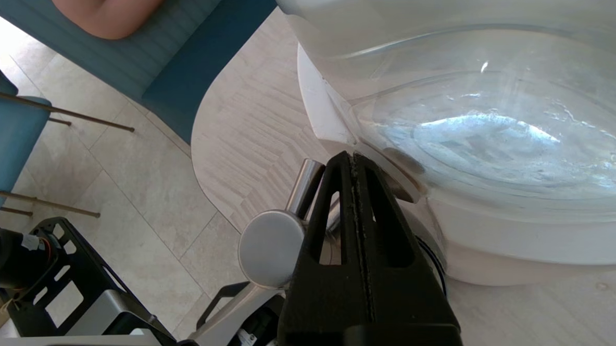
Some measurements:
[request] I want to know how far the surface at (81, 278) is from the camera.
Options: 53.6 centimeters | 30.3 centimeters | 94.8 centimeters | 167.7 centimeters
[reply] 53.6 centimeters
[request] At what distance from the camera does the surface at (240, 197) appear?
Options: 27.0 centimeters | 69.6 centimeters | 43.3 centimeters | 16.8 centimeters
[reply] 43.3 centimeters
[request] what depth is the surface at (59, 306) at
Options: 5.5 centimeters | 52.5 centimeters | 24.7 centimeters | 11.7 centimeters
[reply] 52.5 centimeters
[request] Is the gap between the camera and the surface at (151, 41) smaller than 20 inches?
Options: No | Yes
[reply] No
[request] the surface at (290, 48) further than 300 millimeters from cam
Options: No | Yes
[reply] Yes
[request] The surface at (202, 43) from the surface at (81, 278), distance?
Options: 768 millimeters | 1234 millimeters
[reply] 768 millimeters
